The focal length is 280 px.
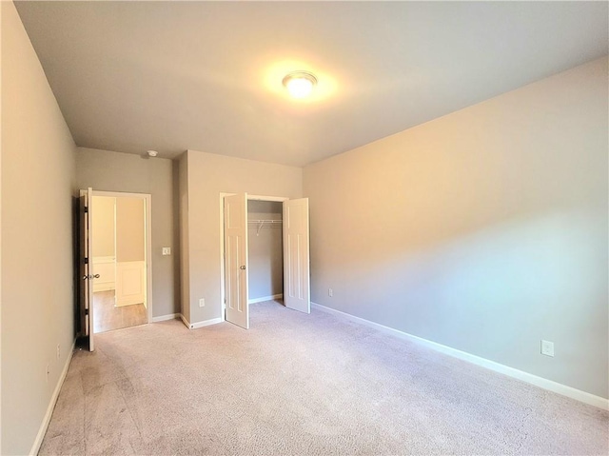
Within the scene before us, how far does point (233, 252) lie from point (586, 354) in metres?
3.91

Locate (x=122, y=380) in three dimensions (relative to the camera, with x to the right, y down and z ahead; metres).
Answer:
(-1.71, 1.43, 2.60)

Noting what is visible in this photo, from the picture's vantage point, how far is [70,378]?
2.63 meters

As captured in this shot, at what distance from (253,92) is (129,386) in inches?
112

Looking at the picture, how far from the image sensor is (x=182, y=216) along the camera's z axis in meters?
4.34

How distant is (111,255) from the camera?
274 inches

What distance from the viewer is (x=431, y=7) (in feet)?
5.07

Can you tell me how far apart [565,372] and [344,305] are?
256 cm

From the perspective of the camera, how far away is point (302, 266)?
15.7 feet

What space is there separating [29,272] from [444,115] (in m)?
3.80

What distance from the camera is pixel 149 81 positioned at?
7.36 feet

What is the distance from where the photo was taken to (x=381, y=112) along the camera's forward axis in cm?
292

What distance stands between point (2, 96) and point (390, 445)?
291 centimetres

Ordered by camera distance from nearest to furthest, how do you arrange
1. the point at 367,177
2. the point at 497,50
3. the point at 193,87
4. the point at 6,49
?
the point at 6,49 < the point at 497,50 < the point at 193,87 < the point at 367,177

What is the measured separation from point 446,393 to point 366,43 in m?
2.78

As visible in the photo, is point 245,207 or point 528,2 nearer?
point 528,2

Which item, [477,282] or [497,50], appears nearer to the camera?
[497,50]

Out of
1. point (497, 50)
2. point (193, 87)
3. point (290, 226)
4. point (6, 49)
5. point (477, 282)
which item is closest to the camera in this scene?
point (6, 49)

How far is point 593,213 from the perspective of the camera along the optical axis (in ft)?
7.00

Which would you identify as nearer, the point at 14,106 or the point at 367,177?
the point at 14,106

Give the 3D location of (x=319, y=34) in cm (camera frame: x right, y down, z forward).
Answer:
(9, -122, 175)

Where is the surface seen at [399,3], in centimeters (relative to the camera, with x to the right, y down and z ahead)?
(52, -123, 152)

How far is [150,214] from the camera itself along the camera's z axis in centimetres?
431
